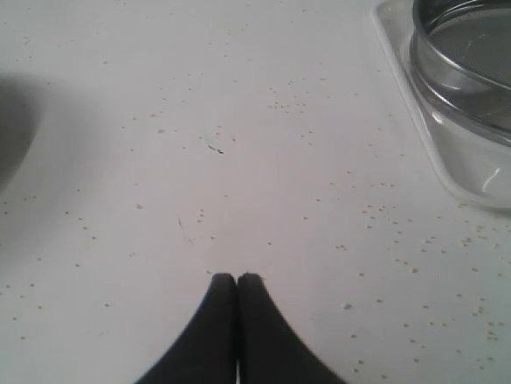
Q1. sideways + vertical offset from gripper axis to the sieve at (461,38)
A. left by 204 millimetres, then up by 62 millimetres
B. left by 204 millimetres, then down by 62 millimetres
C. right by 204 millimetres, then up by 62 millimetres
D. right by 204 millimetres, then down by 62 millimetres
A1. C

